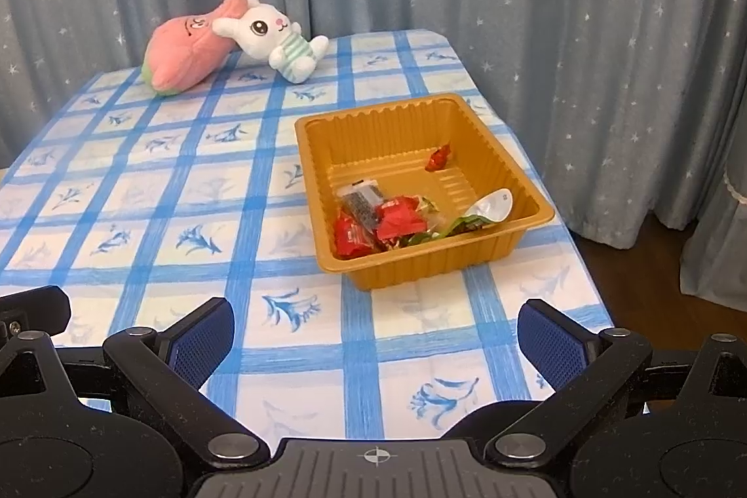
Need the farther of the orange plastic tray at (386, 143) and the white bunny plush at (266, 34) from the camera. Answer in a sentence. Out of the orange plastic tray at (386, 143) and the white bunny plush at (266, 34), the one further from the camera is the white bunny plush.
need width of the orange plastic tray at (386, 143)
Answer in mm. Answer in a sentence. Edge to edge, the orange plastic tray at (386, 143) spans 211mm.
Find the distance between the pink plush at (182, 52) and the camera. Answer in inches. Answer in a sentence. The pink plush at (182, 52) appears at a camera distance of 30.2in.
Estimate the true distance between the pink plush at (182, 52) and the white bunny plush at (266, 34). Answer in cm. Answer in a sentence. The pink plush at (182, 52) and the white bunny plush at (266, 34) sit about 15.2cm from each other.
